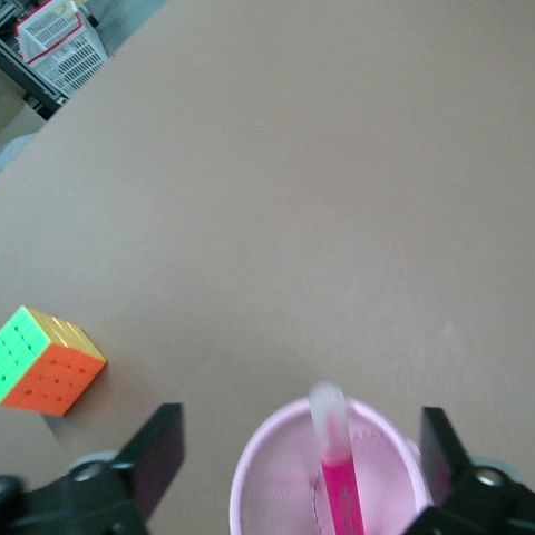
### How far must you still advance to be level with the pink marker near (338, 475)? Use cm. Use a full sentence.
Along the tool axis, the pink marker near (338, 475) sits beyond the tool tip by 3.2 centimetres.

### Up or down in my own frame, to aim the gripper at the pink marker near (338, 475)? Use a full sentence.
To aim directly at the pink marker near (338, 475), the end effector must shift, in its own frame, down.

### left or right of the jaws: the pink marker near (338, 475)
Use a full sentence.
The pink marker near (338, 475) lies to the gripper's right.

